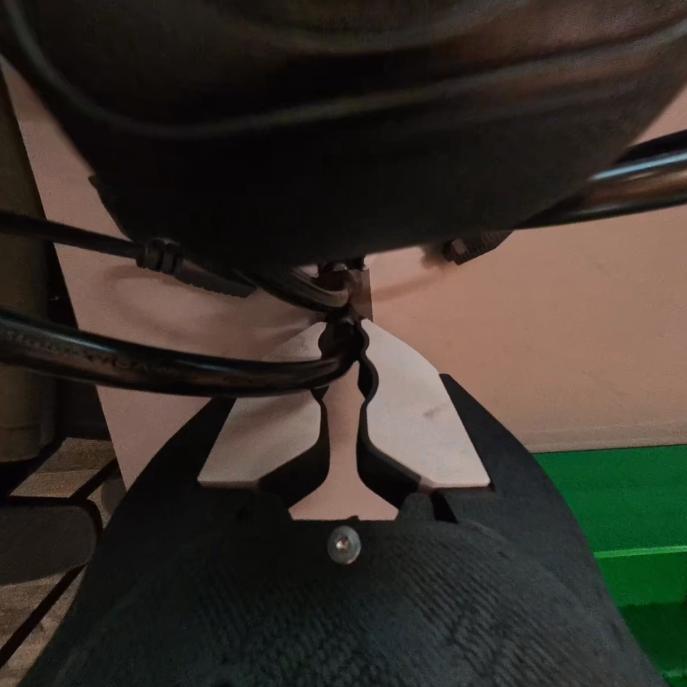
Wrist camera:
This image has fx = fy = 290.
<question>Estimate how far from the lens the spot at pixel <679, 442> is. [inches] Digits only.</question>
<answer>10.0</answer>
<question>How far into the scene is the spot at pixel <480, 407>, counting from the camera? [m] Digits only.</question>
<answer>0.083</answer>
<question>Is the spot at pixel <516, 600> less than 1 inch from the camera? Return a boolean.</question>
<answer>false</answer>
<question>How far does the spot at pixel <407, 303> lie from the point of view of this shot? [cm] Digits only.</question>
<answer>21.8</answer>
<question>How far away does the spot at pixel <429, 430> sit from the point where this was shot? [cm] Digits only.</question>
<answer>7.6</answer>
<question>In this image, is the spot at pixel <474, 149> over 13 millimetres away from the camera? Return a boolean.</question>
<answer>true</answer>
